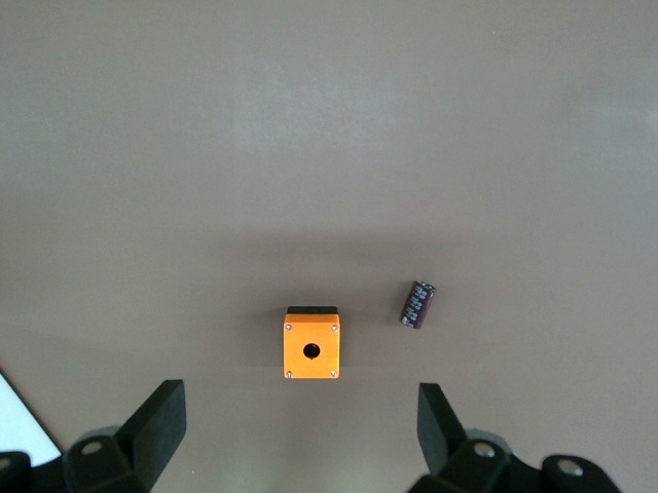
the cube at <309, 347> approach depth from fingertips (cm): 35.3
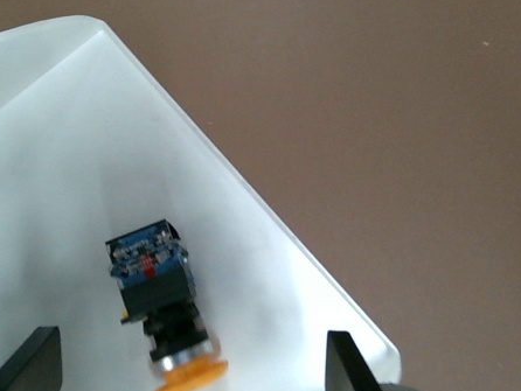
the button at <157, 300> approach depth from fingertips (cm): 5.6
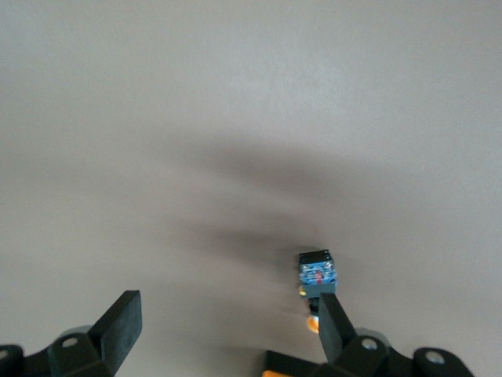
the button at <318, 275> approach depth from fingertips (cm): 13.8
